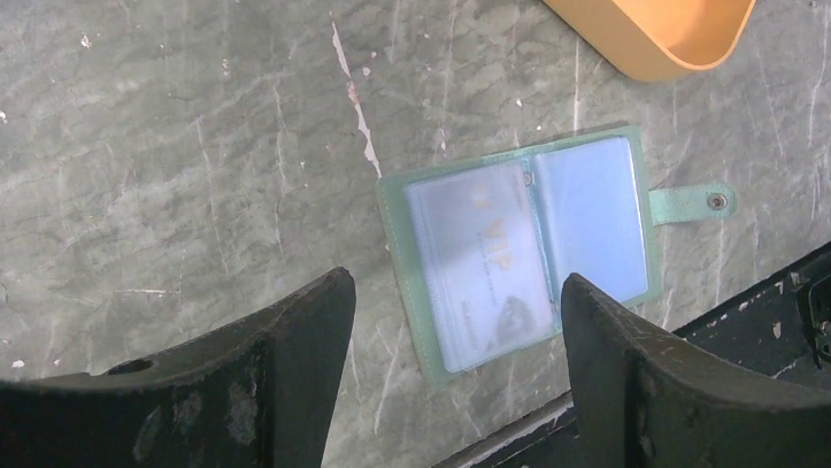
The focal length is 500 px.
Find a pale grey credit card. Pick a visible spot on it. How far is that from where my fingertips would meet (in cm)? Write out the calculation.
Where the fingertips would meet: pixel (456, 279), depth ≈ 14.9 cm
Pale grey credit card: pixel (472, 217), depth ≈ 24.1 cm
Forward = object depth - fingertip depth = 24.1 - 14.9 = 9.2 cm
Right of the fingertips ≈ 0.4 cm
Down from the fingertips ≈ -1.9 cm
Total distance = √(forward² + right² + down²) = √(9.2² + 0.4² + (-1.9)²) = 9.4 cm
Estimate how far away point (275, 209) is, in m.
0.21
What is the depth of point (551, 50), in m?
0.27
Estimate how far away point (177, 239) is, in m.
0.20
